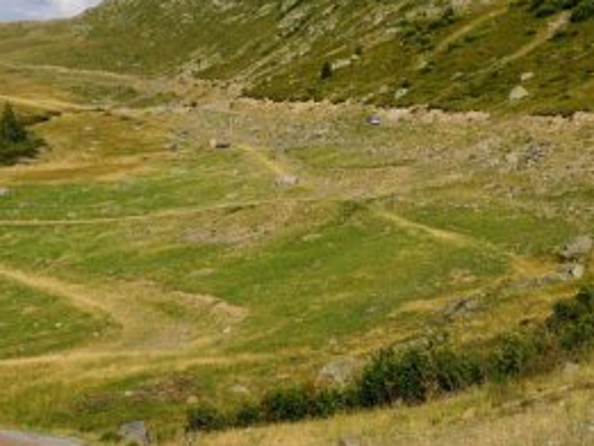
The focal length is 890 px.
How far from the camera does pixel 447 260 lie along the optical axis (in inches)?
2355

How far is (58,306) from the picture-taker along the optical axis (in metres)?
64.4

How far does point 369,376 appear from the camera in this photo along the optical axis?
128 ft

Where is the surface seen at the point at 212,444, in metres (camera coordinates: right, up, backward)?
(-3.35, -8.90, -35.17)

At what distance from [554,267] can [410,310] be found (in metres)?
10.2

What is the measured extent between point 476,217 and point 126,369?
32501mm

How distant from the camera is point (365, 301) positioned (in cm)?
5460

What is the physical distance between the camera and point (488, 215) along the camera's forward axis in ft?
231

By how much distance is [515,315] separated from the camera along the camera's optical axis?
45.6 meters

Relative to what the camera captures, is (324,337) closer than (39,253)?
Yes

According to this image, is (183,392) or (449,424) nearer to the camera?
(449,424)

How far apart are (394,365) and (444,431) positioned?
915 cm

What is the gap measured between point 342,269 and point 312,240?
883cm

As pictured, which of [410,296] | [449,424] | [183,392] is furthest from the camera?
[410,296]

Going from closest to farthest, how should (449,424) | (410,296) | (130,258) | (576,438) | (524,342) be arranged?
(576,438) < (449,424) < (524,342) < (410,296) < (130,258)

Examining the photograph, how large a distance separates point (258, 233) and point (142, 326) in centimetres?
1852

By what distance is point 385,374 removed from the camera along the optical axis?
127 ft

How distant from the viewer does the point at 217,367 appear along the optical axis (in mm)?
48066

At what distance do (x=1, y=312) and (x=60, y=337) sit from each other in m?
8.82

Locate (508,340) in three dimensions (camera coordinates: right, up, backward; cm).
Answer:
(961, -535, -3967)

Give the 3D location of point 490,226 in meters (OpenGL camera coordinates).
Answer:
(14.79, -0.33, -67.36)

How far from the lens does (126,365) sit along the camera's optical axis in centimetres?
5066

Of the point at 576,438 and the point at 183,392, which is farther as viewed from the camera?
the point at 183,392
